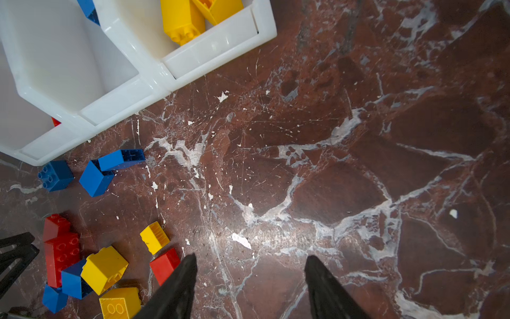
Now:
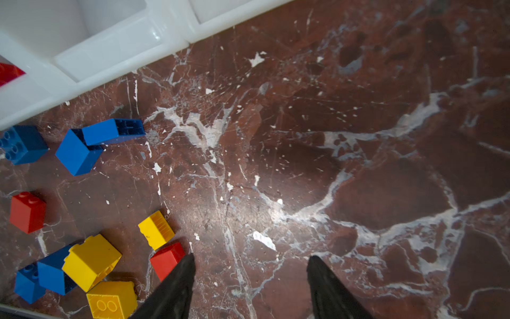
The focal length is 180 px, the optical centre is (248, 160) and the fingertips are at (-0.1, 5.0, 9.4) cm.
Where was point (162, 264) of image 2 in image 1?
[160, 268]
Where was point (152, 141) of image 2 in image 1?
[151, 164]
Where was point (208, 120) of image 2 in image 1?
[191, 145]
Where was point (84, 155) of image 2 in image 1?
[99, 180]
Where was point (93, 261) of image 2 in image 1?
[104, 268]
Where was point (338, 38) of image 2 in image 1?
[278, 76]
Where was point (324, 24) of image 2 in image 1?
[267, 68]
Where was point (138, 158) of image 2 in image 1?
[140, 179]
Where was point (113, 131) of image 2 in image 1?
[119, 158]
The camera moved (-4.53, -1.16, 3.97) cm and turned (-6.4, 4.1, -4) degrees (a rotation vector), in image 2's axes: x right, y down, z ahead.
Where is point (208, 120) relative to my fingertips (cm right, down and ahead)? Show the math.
In image 1: (191, 145)
Lens distortion: small
Without the rotation = (191, 145) rotated by (6.4, -4.1, 4) degrees = (177, 119)
Parallax in x = 177 - 208 = -31 px
Pixels from centre = 177 - 248 = -71 px
Depth = (focal length × move right - pixels from centre × move ahead) / parallax = (180 × (-4.53) - (-71) × 3.97) / (-31) = (-815.4 - (-281.87)) / (-31) = -533.53 / (-31) = 17.2 cm
Right of the camera ≈ -3.8 cm
Down from the camera ≈ -3.5 cm
From the fingertips = (right, down, depth) - fingertips = (-3.8, -3.5, 17.2) - (-0.1, 5.0, 9.4) = (-3.7, -8.5, 7.8) cm
Is that point where the fingertips would close? no
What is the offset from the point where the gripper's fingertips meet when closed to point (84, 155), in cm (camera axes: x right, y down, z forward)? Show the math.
In image 1: (99, 180)
Lens distortion: small
Without the rotation = (99, 180) rotated by (6.4, -4.1, 4) degrees = (76, 149)
Parallax in x = 76 - 84 = -8 px, too small to triangulate
Depth ≈ 19.2 cm
Right of the camera = (x - centre x) × depth / focal length = (84 - 248) × 19.2 / 180 = -17.5 cm
Down from the camera = (y - centre y) × depth / focal length = (155 - 160) × 19.2 / 180 = -0.5 cm
From the fingertips = (right, down, depth) - fingertips = (-17.5, -0.5, 19.2) - (-0.1, 5.0, 9.4) = (-17.4, -5.5, 9.8) cm
Is that point where the fingertips would close? no
